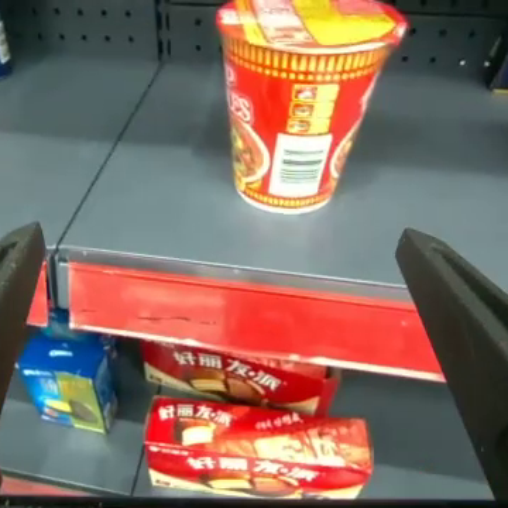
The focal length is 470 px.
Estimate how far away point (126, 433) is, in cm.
61.9
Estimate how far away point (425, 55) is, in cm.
46.1
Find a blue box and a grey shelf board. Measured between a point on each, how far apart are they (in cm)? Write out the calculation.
Blue box: pixel (62, 366), depth: about 54.0 cm
Grey shelf board: pixel (457, 146), depth: about 35.4 cm
Gap in the image plane: about 41.0 cm
Depth gap = 54.0 - 35.4 = 18.6 cm
Total distance = sqrt(gap in the image plane^2 + depth gap^2) = sqrt(41.0^2 + 18.6^2) = 45.0 cm
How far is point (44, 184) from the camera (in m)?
0.325
